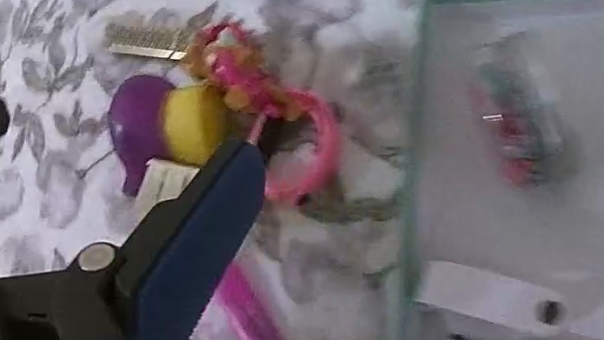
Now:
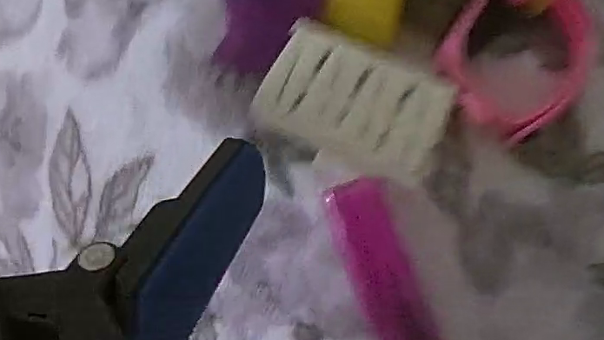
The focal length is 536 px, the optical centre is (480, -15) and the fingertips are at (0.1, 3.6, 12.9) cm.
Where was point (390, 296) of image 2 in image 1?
[243, 314]
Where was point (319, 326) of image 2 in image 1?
out of view
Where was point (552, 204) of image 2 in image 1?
[331, 240]
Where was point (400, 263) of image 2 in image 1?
[244, 293]
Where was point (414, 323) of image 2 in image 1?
[266, 332]
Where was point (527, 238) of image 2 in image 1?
[321, 265]
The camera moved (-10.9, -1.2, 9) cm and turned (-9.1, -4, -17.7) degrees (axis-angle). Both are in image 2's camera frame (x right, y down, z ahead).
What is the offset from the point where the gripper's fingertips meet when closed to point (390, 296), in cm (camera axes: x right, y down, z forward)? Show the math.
Same point in image 1: (243, 314)
Lens distortion: too large to triangulate
Depth by eye: about 14.3 cm
Right of the camera: about -2.8 cm
Down from the camera: about 9.5 cm
Offset = (right, down, depth) - fingertips = (-2.8, 9.5, 14.3) - (0.1, 3.6, 12.9) = (-2.9, 5.9, 1.4) cm
Between the fingers? no
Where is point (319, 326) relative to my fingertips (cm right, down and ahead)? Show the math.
Same point in image 1: out of view, so can't triangulate
Depth by eye: about 14.3 cm
Right of the camera: about -5.3 cm
Down from the camera: about 11.1 cm
Offset = (right, down, depth) - fingertips = (-5.3, 11.1, 14.3) - (0.1, 3.6, 12.9) = (-5.4, 7.5, 1.4) cm
Between the fingers? no
